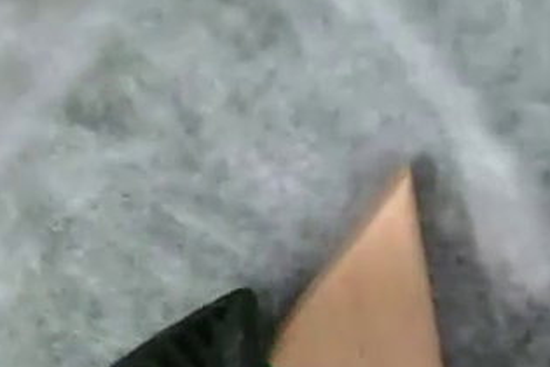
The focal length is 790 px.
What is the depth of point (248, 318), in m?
0.114
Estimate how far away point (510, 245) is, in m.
0.113
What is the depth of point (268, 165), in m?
0.111
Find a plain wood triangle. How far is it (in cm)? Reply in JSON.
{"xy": [360, 329], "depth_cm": 11.3}
